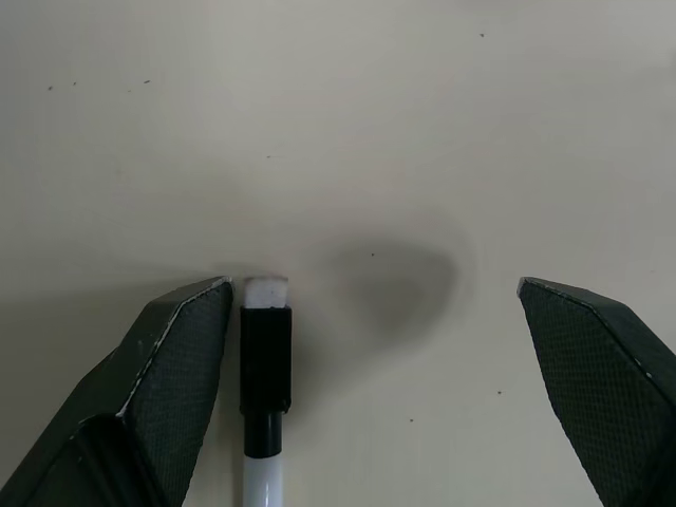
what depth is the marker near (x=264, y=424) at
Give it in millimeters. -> Close to 99 millimeters.
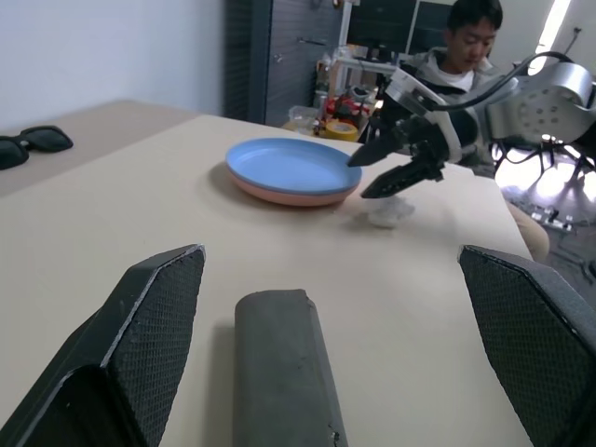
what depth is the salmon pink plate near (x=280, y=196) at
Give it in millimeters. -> Close to 451 millimeters.
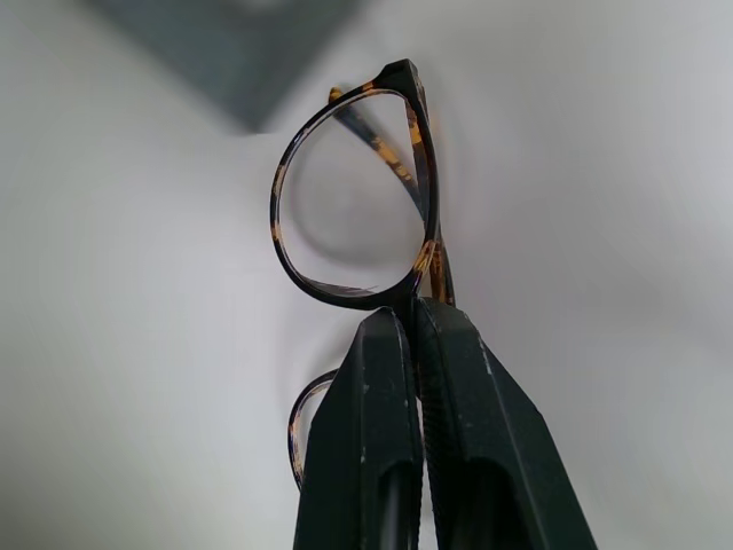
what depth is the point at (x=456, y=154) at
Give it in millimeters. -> Close to 122 millimeters.
